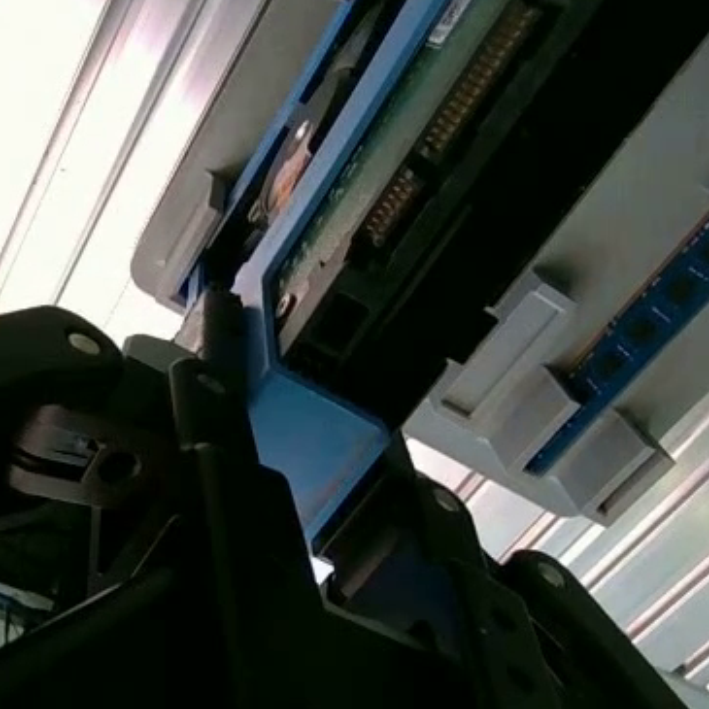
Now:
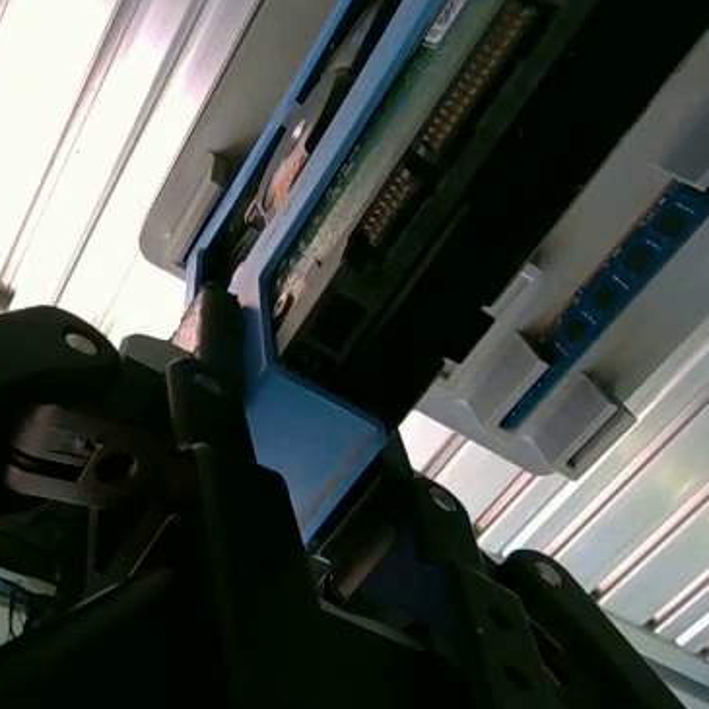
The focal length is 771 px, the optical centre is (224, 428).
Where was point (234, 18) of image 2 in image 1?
[236, 20]
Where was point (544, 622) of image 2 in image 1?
on the gripper
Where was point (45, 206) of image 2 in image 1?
[28, 229]
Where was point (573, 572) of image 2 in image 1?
hidden
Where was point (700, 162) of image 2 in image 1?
out of view
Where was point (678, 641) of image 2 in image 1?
out of view
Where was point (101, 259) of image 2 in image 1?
[90, 286]
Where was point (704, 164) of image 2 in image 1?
out of view
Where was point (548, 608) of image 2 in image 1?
on the gripper
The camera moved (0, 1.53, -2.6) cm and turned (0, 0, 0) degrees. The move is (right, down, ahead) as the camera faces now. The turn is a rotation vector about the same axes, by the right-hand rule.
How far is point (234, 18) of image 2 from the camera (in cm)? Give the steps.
In image 1: (236, 20)
Lens distortion: small
Corrected for the turn = (236, 20) rotated by (0, 0, 0) degrees = (236, 20)
Parallax in x = 236 - 234 = 2 px, too small to triangulate
Depth by eye ≈ 25.5 cm
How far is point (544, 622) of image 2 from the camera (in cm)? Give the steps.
In image 1: it moves with the camera, so can't triangulate
Depth by eye ≈ 11.3 cm
